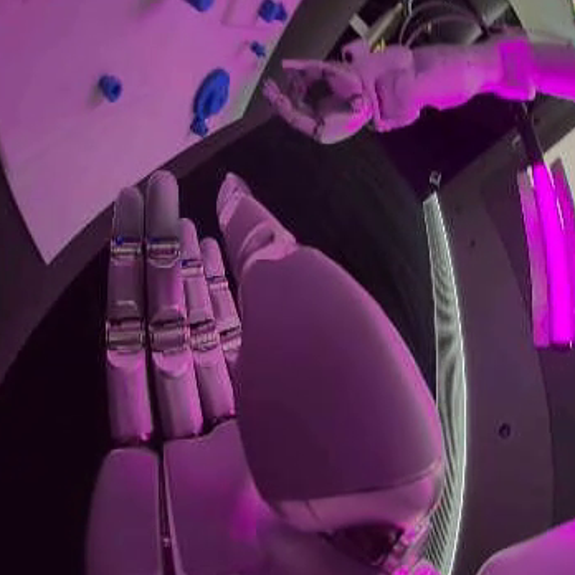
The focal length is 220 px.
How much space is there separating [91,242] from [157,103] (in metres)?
0.162

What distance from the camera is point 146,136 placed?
187 millimetres

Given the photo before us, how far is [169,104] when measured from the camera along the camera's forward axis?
0.187 meters

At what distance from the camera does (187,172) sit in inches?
14.67

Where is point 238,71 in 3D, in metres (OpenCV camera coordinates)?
(-0.069, -0.252, 0.260)

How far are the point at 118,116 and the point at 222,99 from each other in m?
0.156

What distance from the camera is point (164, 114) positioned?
7.54 inches

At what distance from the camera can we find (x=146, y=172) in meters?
0.231

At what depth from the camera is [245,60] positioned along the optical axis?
250mm

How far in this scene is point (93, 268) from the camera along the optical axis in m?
0.230

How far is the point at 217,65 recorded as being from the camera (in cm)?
20.8

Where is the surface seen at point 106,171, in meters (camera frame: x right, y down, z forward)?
(-0.175, -0.091, 0.160)

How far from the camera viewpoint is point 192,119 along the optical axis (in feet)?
0.819

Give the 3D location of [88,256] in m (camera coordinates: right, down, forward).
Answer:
(-0.260, -0.031, 0.218)

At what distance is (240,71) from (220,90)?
6.0cm

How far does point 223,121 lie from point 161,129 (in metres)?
0.166

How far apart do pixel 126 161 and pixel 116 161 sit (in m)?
0.017
